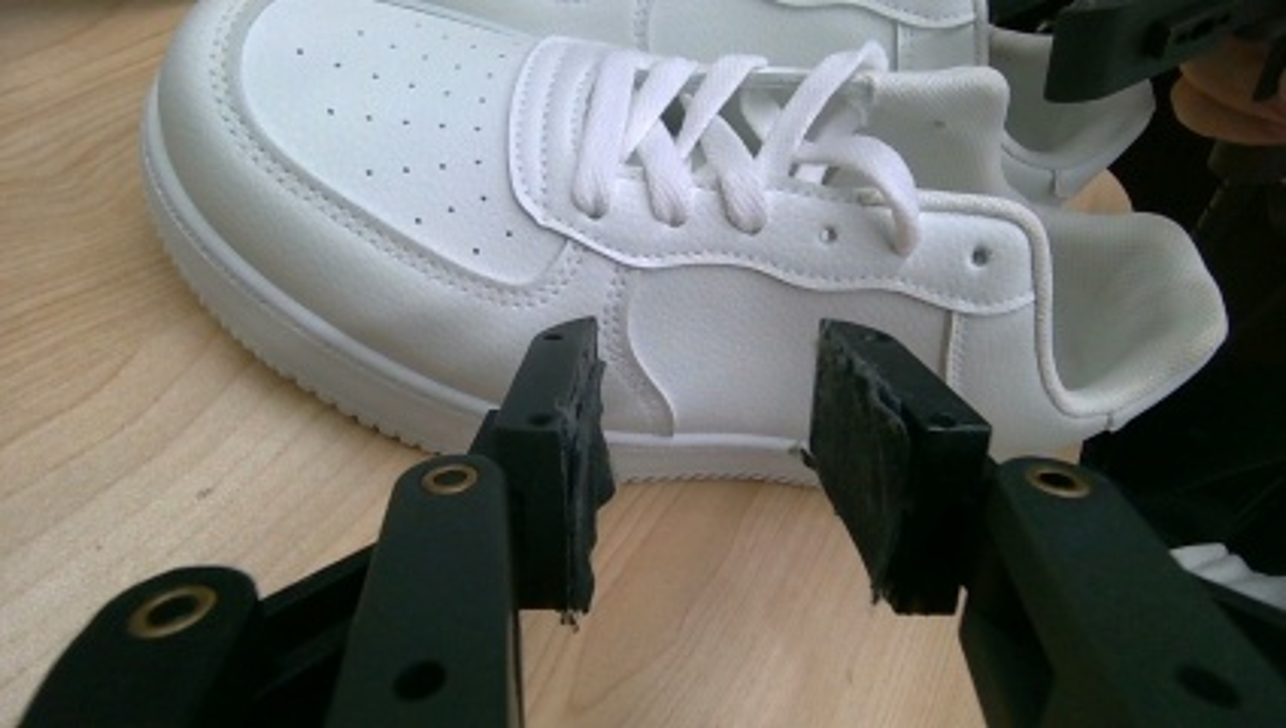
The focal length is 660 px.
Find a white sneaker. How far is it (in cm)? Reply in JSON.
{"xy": [432, 192], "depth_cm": 13.7}
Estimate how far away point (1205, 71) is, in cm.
19.9
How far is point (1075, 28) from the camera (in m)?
0.16
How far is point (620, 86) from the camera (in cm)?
14.5
